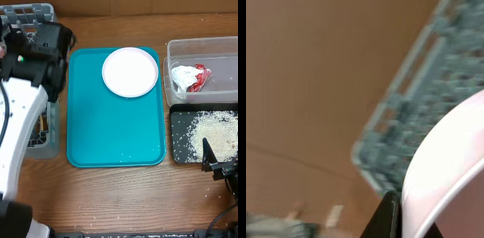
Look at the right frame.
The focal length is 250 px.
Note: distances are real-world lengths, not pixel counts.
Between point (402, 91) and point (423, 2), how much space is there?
0.216m

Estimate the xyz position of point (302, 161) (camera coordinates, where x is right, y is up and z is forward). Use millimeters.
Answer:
(-139, -95, 595)

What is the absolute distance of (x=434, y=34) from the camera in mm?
503

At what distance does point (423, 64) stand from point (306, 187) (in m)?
0.398

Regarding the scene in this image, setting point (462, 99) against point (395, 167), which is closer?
point (462, 99)

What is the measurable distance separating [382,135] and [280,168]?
0.237 metres

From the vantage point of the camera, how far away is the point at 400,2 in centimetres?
53.8

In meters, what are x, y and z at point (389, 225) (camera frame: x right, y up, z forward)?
(0.007, -0.029, 0.068)

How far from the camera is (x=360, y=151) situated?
53.2cm

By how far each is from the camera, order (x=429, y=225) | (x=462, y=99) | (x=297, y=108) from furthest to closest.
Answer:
(x=297, y=108) > (x=462, y=99) > (x=429, y=225)

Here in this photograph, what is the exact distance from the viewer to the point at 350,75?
0.561m

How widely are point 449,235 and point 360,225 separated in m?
0.526

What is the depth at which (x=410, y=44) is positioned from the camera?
58.2cm

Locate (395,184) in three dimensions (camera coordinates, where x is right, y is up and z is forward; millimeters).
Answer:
(58, -124, 469)

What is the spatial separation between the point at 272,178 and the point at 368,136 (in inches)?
9.17

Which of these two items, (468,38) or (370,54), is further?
(370,54)

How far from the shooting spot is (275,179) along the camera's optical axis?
1.927ft

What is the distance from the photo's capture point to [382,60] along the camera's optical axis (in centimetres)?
57.4

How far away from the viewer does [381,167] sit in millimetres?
516

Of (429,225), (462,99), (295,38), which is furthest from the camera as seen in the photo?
(295,38)

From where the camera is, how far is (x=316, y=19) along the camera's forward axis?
0.497 meters

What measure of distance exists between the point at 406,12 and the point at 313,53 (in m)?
0.224

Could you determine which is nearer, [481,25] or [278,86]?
[481,25]
